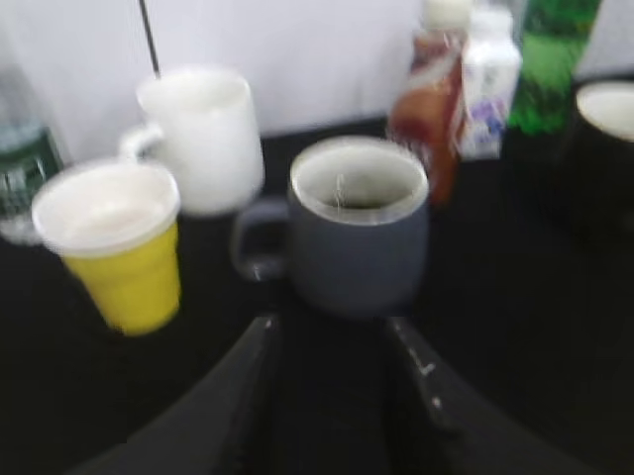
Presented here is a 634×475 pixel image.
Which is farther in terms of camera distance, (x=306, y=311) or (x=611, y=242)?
(x=611, y=242)

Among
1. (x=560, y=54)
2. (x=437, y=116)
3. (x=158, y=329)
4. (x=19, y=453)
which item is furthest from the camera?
(x=560, y=54)

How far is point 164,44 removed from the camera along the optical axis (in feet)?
1.314

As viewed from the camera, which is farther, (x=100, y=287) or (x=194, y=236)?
(x=194, y=236)

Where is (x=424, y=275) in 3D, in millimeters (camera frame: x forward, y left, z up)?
(325, -71, -36)

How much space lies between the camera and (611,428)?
0.795ft

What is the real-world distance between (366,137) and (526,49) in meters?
0.165

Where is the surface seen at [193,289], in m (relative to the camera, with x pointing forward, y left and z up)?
(0.316, 0.080, -0.044)

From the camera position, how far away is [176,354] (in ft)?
0.908

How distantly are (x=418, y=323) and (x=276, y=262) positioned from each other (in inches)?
3.98

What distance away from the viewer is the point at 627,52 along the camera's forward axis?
0.584m

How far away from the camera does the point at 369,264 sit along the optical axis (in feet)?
0.868

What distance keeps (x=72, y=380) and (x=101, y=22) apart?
0.265 meters

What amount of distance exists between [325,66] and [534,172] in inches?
8.33

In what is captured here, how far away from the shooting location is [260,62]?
43.7 cm

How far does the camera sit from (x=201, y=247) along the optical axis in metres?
0.347

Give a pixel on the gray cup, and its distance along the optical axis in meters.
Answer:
[359,229], 0.250 meters

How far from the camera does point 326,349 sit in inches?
10.97
